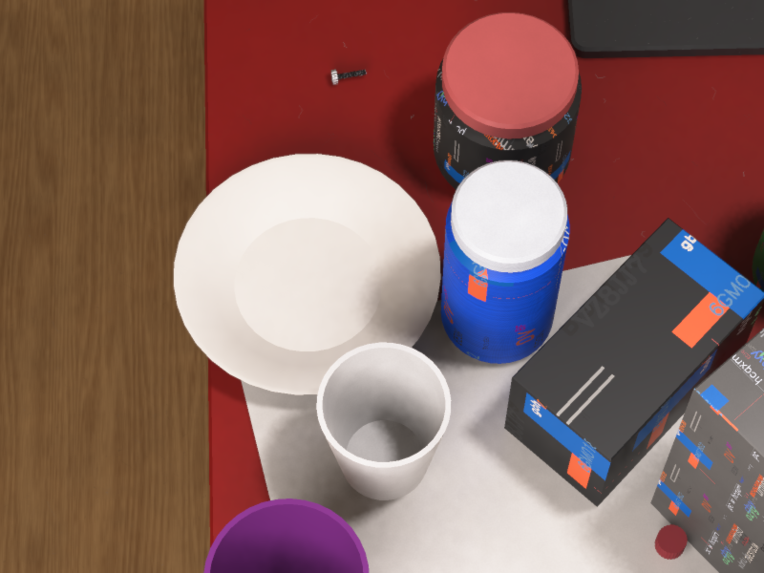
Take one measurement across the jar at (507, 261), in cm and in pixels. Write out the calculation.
True size ~ 6.4 cm
Endpoints: (444, 258), (563, 265)
Apparent size = sqrt((563 - 444)**2 + (265 - 258)**2) = 119 px
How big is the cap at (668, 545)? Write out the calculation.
True size ~ 1.9 cm
Endpoints: (663, 557), (678, 526)
Apparent size = sqrt((678 - 663)**2 + (557 - 526)**2) = 34 px
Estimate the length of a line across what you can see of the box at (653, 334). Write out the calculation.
True size ~ 15.1 cm
Endpoints: (539, 458), (723, 260)
Apparent size = sqrt((723 - 539)**2 + (458 - 260)**2) = 270 px
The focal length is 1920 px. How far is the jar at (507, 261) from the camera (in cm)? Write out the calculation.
Depth = focal length * true size / apparent size = 1920 * 6.4 / 119 = 103.3 cm
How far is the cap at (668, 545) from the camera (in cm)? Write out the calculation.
Depth = focal length * true size / apparent size = 1920 * 1.9 / 34 = 107.3 cm
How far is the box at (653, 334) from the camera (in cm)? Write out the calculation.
Depth = focal length * true size / apparent size = 1920 * 15.1 / 270 = 107.4 cm
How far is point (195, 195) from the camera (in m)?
2.007
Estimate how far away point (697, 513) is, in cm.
103.1
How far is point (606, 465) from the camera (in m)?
1.022
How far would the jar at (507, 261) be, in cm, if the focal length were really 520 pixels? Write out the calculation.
Depth = focal length * true size / apparent size = 520 * 6.4 / 119 = 28.0 cm
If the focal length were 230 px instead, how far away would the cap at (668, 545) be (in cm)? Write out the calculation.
Depth = focal length * true size / apparent size = 230 * 1.9 / 34 = 12.9 cm
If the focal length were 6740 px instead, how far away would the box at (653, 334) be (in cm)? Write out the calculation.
Depth = focal length * true size / apparent size = 6740 * 15.1 / 270 = 376.9 cm
